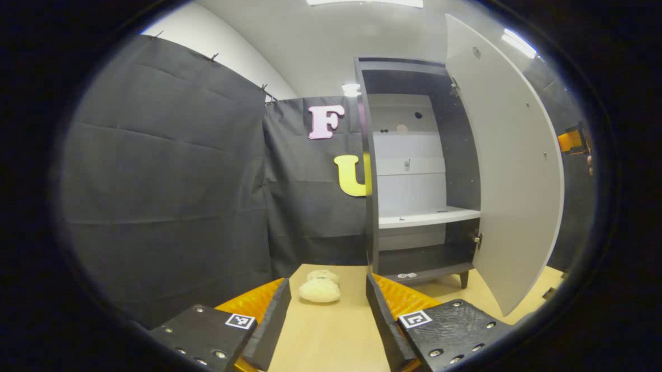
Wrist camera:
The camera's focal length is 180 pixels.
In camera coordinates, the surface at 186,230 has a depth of 58.9 cm.
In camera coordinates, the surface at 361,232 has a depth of 106.9 cm.
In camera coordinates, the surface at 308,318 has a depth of 43.6 cm.
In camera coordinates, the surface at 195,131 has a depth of 67.4 cm.
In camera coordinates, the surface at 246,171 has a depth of 97.7 cm.
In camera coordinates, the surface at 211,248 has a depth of 68.8 cm.
